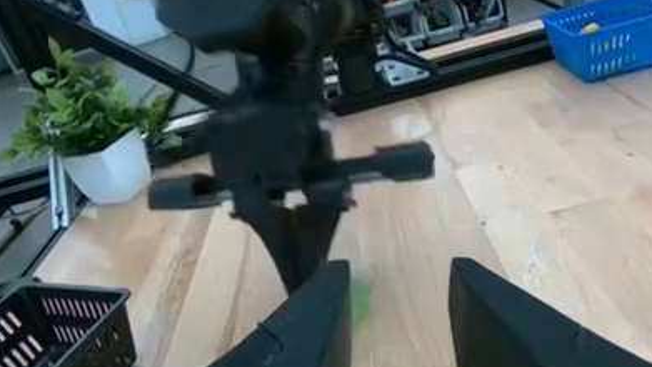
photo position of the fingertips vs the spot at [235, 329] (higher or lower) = higher
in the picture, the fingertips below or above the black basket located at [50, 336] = above
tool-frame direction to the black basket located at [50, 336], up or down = down
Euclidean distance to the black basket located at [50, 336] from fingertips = 38 cm
